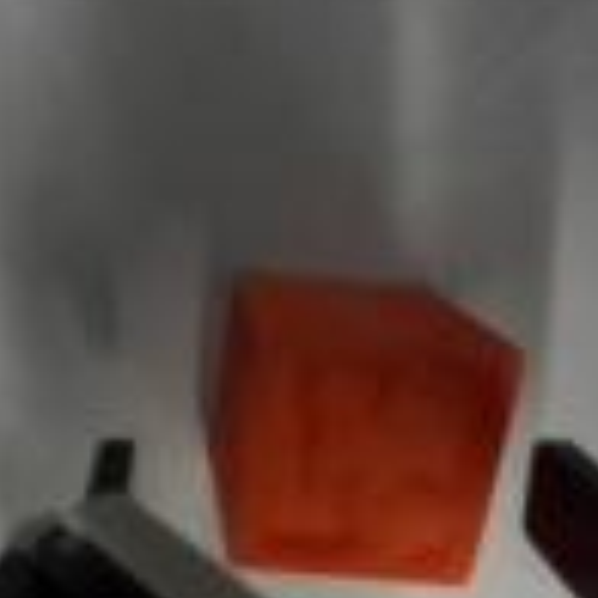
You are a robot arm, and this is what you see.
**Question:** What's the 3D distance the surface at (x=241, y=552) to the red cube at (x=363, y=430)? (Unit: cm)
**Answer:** Somewhere around 3.8 cm.

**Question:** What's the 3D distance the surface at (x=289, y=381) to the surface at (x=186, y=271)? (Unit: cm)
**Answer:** Somewhere around 5.5 cm.

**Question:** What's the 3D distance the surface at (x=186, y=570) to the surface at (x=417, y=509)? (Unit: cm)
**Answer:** Somewhere around 8.3 cm.

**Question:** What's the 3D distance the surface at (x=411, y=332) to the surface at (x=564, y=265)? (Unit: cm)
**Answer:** Somewhere around 6.5 cm.

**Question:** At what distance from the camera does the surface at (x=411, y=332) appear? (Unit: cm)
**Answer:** Its depth is about 16.9 cm.

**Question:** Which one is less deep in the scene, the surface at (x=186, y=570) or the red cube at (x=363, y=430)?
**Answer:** The surface at (x=186, y=570), it seems.

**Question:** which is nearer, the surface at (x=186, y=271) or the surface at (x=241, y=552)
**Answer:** Should be the surface at (x=241, y=552).

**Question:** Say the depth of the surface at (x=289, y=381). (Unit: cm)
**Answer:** 15.2 cm.

